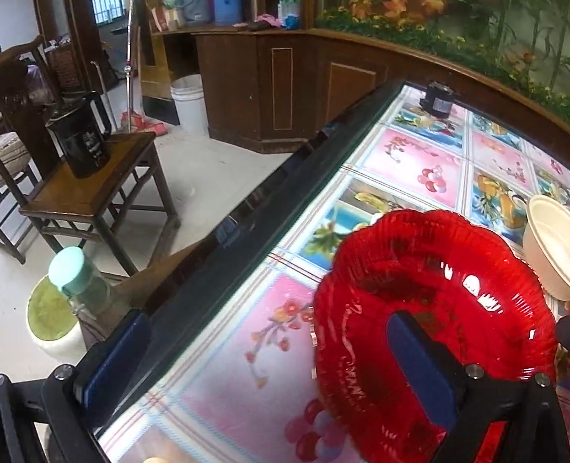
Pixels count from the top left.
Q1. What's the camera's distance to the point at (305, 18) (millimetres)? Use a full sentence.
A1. The camera sees the point at (305, 18) at a depth of 1043 millimetres.

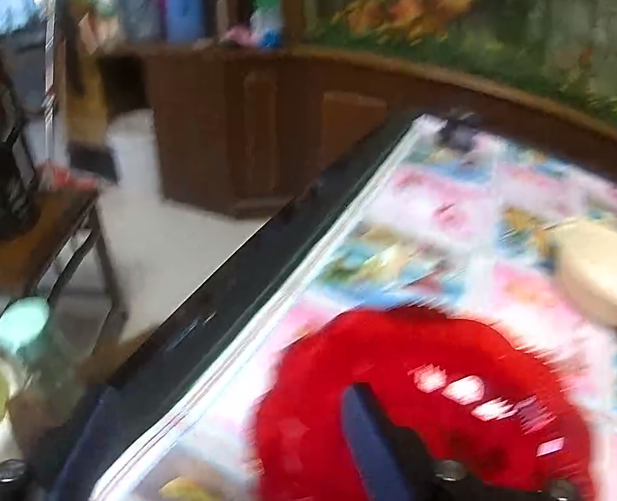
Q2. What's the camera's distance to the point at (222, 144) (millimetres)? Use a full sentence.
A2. The camera sees the point at (222, 144) at a depth of 1550 millimetres.

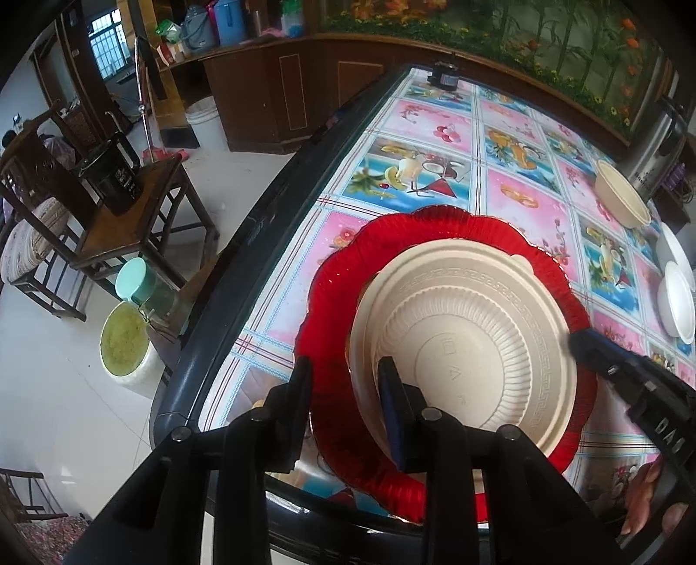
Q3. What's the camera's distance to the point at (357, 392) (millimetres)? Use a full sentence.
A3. The camera sees the point at (357, 392) at a depth of 118 millimetres.

